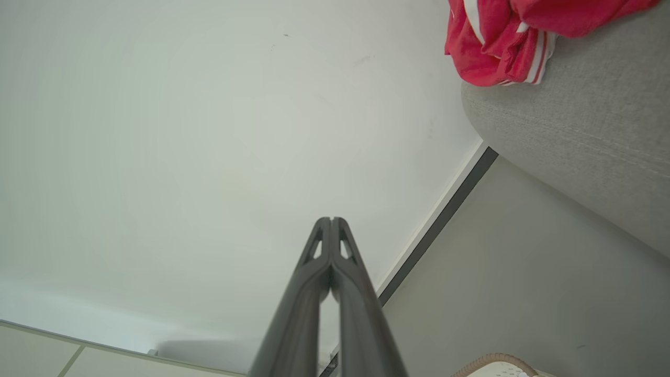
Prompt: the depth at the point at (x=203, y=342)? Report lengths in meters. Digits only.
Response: 0.997

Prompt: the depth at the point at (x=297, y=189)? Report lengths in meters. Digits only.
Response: 0.689

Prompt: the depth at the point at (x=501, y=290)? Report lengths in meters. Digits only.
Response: 0.553

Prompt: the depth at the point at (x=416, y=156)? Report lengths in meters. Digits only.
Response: 0.663

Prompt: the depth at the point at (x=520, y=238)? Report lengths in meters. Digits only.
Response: 0.550

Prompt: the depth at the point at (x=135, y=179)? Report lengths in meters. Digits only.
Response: 0.642

